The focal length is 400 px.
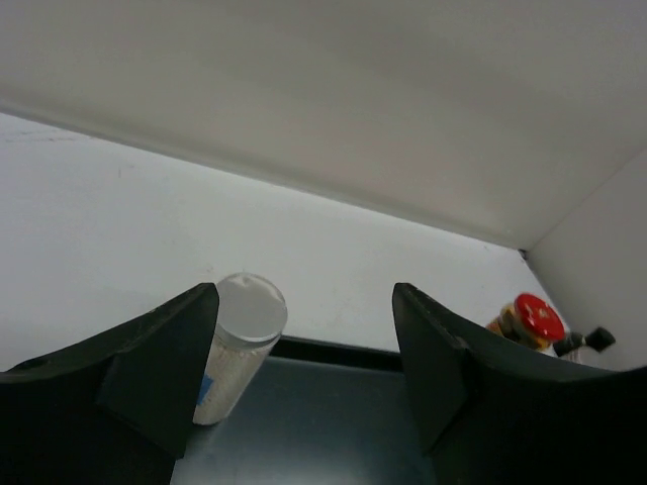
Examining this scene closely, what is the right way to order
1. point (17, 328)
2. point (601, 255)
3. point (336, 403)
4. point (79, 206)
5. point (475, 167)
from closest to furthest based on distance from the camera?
point (17, 328)
point (336, 403)
point (79, 206)
point (475, 167)
point (601, 255)

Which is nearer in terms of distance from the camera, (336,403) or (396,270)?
(336,403)

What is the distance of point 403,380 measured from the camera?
0.484 meters

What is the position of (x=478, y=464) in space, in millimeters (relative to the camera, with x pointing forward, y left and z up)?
(74, -31, -41)

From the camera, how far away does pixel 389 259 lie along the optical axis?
64.7 centimetres

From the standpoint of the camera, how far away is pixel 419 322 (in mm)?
110

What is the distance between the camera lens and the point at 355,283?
22.47 inches

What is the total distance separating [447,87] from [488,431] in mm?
627

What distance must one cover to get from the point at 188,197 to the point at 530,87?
552 mm

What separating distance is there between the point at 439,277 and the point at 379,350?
251mm

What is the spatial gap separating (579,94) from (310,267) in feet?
1.721

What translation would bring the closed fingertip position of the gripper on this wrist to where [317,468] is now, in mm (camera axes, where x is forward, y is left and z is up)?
(219, -7, -191)

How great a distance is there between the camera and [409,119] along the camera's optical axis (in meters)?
0.635

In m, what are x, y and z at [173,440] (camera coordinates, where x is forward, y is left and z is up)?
(0.106, 0.039, -0.052)

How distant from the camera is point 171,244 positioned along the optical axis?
481 millimetres

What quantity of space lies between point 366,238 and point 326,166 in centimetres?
14.4

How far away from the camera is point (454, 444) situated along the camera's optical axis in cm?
8.4

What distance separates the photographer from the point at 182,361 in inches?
4.41

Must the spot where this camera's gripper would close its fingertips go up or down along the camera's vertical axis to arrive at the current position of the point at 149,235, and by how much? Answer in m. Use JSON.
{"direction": "up", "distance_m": 0.031}

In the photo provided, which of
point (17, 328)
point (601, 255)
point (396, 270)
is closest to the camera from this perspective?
point (17, 328)

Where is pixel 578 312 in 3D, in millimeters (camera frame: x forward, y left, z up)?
(786, -529, -130)

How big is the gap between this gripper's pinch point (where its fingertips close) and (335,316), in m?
0.369

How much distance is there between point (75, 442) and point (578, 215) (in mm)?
969

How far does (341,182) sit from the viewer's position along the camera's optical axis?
0.711 metres

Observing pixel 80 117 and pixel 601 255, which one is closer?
pixel 80 117

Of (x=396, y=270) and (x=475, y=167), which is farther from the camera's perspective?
(x=475, y=167)

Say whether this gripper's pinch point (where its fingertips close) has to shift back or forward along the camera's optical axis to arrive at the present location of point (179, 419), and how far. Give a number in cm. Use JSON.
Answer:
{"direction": "back", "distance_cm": 4.0}
